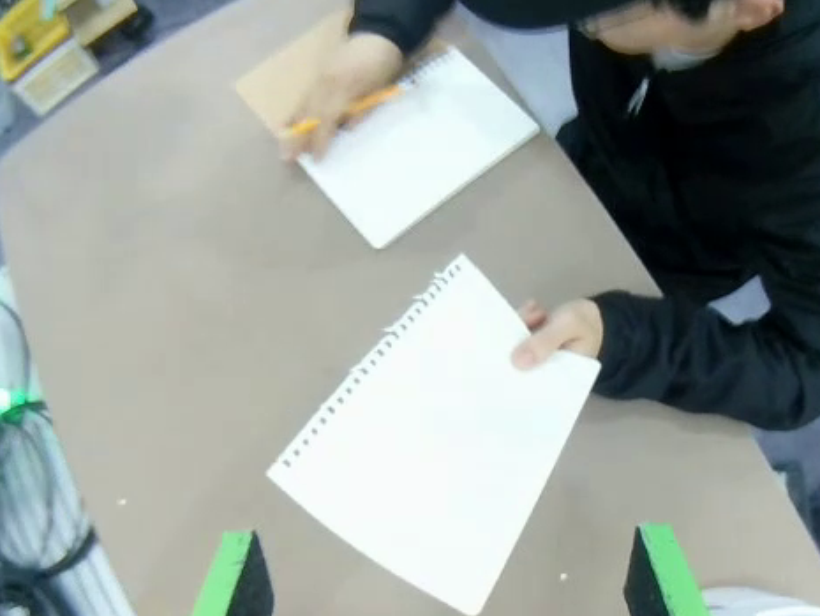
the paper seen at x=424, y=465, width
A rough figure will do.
136 millimetres
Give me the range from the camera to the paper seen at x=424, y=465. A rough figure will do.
Maybe 370 millimetres.
